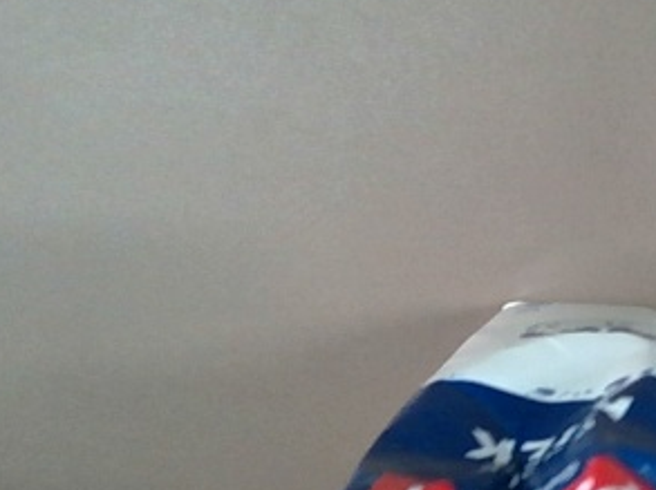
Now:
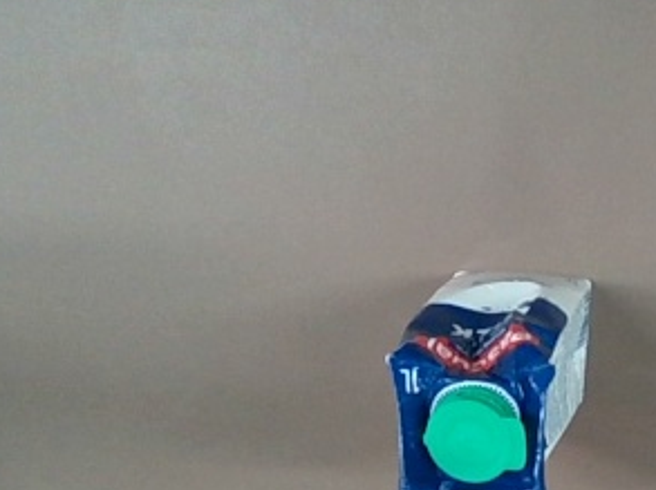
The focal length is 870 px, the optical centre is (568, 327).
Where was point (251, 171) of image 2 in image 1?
[175, 142]
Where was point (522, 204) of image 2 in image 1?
[619, 198]
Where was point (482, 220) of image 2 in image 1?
[552, 224]
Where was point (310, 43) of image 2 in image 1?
out of view
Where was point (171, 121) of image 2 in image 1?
[41, 61]
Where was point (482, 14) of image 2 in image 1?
out of view
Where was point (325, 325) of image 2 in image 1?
[296, 391]
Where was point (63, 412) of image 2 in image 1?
out of view
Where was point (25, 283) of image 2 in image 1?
out of view
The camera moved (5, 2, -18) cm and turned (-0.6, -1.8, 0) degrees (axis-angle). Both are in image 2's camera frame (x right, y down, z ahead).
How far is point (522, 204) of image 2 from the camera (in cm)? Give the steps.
Same point in image 1: (619, 198)
Lens distortion: small
Corrected for the turn = (619, 198) rotated by (0.6, 1.8, 0) degrees = (647, 188)
Parallax in x = 647 − 522 = 125 px
Pixels from centre = 647 − 568 = 79 px
Depth = (focal length × move right − pixels from centre × move ahead) / parallax = (870 × 5 − 79 × (-18)) / 125 = (4350 − (-1422)) / 125 = 5772 / 125 = 46.2 cm
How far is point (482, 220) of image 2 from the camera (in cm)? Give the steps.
Same point in image 1: (552, 224)
Lens distortion: small
Corrected for the turn = (552, 224) rotated by (0.6, 1.8, 0) degrees = (579, 215)
Parallax in x = 579 − 482 = 97 px
Pixels from centre = 579 − 568 = 11 px
Depth = (focal length × move right − pixels from centre × move ahead) / parallax = (870 × 5 − 11 × (-18)) / 97 = (4350 − (-198)) / 97 = 4548 / 97 = 46.9 cm
